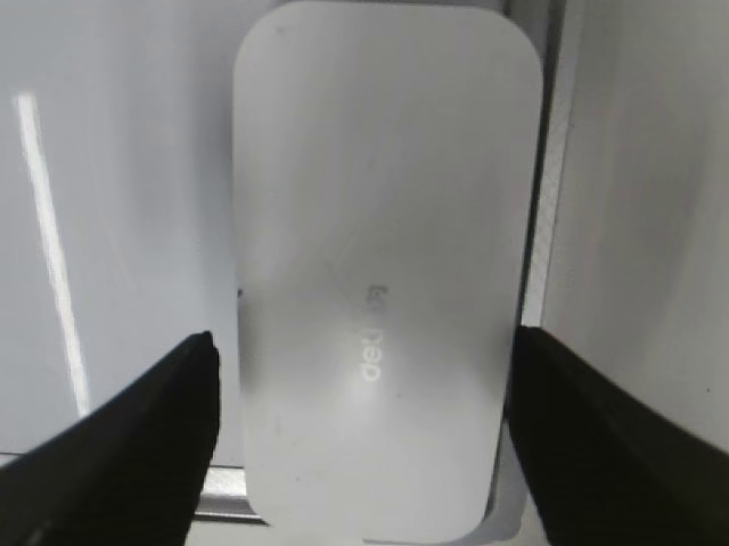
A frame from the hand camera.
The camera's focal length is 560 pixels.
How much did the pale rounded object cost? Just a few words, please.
Can't tell from the photo.
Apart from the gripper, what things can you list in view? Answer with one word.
Case
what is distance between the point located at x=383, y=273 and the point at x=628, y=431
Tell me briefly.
Close to 60 mm.
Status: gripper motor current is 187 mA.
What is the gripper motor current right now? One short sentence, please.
The gripper motor current is 187 mA.
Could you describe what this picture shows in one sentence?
A pale, flat rectangular object with rounded corners and a small "deli" logo sits on greyish surfaces between two dark gripper fingers.
